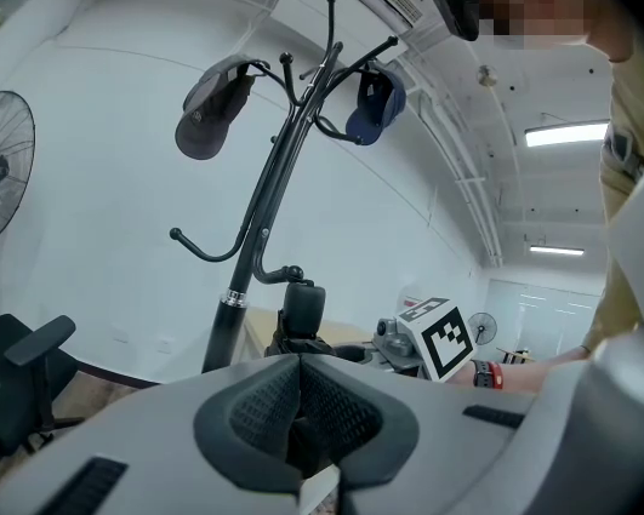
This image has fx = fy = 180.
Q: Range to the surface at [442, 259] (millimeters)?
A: 2767 mm
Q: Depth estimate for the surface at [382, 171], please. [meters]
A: 1.828 m
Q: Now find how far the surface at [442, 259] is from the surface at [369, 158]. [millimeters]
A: 2076 mm
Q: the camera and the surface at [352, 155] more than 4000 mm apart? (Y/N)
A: N
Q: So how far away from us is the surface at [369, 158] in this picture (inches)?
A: 67.3 in
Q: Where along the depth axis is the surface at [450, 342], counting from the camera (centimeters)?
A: 14.9 cm
